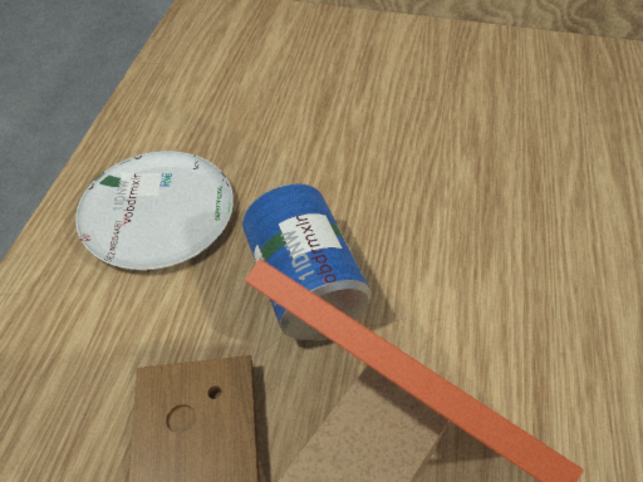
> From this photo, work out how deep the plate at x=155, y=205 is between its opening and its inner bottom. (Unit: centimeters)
about 1.0cm
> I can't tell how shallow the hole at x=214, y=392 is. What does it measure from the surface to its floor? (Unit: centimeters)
about 1.1cm
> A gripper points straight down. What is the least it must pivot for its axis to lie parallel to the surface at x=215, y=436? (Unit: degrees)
about 90 degrees
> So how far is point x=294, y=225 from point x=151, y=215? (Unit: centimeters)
about 16.9cm
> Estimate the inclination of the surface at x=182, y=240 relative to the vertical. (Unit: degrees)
about 90 degrees
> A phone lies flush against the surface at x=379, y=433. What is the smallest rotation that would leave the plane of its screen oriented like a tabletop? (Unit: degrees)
about 0 degrees
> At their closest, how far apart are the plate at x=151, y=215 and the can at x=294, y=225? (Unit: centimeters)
about 3.0cm
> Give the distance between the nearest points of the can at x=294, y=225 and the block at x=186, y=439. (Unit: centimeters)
about 2.9cm
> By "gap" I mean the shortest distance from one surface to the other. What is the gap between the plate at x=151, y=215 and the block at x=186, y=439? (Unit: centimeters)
about 9.5cm
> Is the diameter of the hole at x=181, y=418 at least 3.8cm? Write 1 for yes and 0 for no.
0
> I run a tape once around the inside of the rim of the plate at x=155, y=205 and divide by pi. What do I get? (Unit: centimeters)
about 14.1cm
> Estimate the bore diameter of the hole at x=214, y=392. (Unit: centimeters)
about 1.0cm
